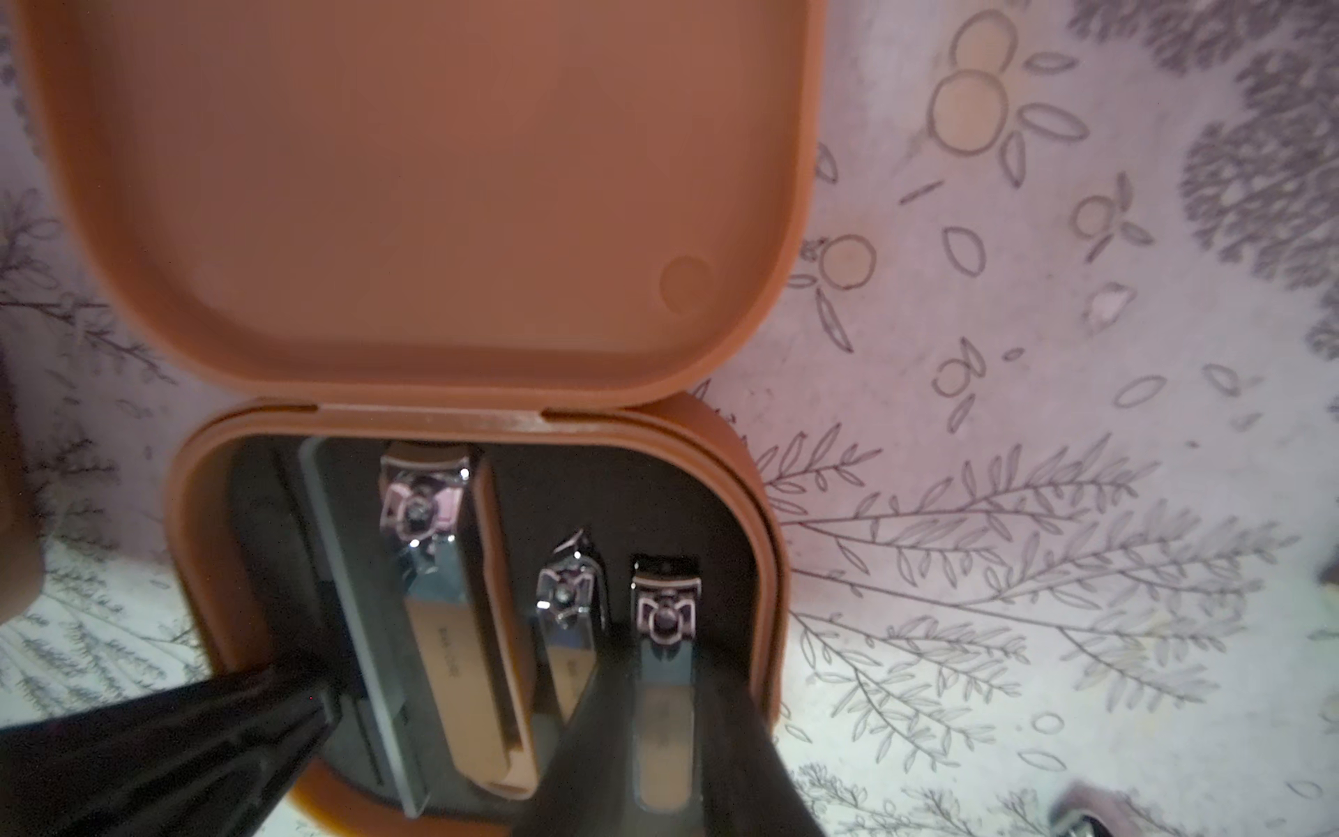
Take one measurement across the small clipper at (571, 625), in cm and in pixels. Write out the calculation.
Actual size ≈ 1.3 cm
Opposite edges: (540, 630), (608, 621)
Apparent size = sqrt((608 - 540)^2 + (630 - 621)^2) = 69 px
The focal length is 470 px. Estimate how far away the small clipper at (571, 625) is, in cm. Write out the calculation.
Distance from the camera = focal length * actual size / apparent size = 470 * 1.3 / 69 = 8.9 cm
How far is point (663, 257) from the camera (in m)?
0.073
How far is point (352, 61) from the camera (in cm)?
6.7
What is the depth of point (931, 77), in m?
0.067
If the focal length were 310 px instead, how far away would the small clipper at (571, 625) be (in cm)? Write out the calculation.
Distance from the camera = focal length * actual size / apparent size = 310 * 1.3 / 69 = 5.8 cm
